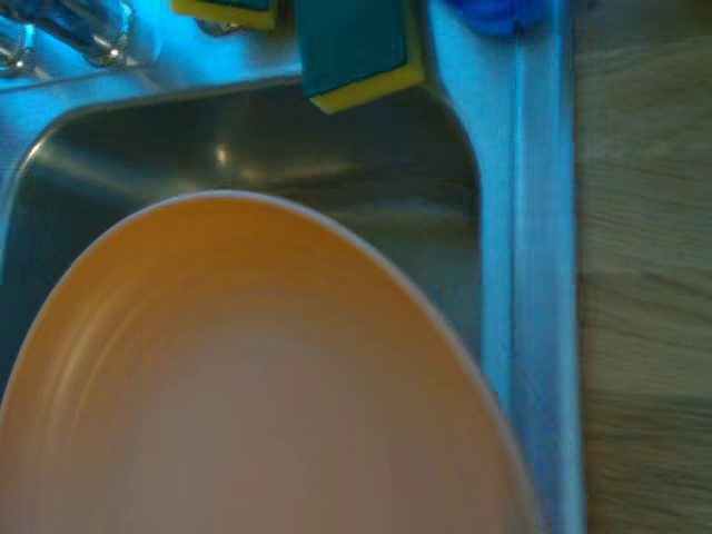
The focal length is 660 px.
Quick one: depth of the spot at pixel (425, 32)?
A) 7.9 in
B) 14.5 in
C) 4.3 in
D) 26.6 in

B)

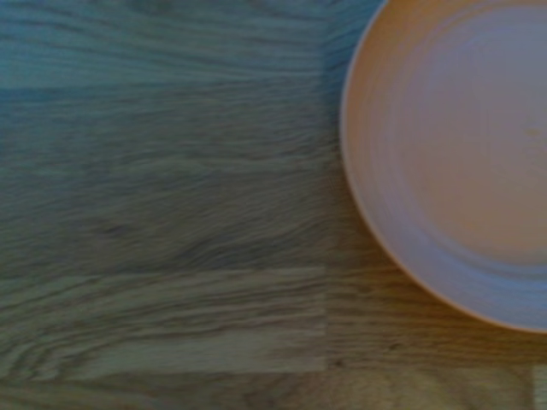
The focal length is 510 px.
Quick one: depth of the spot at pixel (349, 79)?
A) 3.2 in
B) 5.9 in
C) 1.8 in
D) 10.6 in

D)

